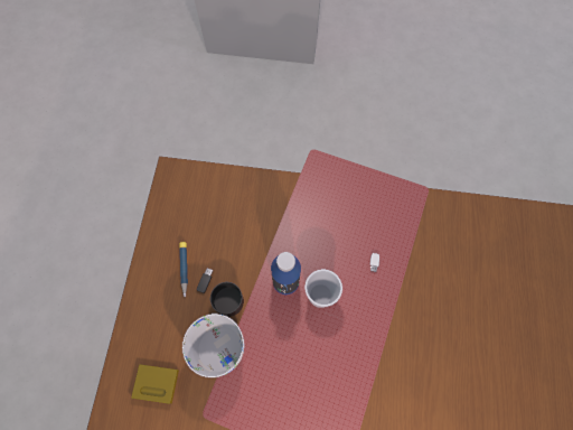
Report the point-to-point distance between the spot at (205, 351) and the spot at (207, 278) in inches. 5.4 inches
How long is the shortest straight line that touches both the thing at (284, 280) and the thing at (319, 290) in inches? 0.5 inches
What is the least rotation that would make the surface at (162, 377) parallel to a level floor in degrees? 0°
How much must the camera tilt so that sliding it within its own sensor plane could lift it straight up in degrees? 69°
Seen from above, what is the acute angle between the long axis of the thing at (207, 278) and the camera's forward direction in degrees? 19°
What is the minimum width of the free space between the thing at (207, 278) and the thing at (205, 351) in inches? 2.7 inches
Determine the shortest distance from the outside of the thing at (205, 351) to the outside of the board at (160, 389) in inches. 1.5 inches
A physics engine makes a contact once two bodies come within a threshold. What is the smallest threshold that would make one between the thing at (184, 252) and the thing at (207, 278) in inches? 0.7 inches
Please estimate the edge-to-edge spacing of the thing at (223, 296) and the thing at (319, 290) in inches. 4.7 inches
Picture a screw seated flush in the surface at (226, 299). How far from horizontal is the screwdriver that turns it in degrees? 90°
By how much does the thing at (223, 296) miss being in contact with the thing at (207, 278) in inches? 0.8 inches
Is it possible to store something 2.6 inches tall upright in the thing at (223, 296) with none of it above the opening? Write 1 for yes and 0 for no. 0
